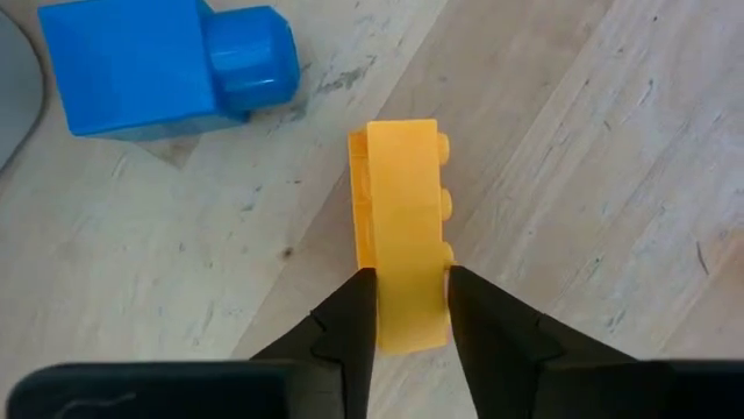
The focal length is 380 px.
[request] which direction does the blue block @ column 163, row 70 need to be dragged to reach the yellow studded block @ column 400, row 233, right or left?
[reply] right
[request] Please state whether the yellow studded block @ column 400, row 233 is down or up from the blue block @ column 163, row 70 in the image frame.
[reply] down
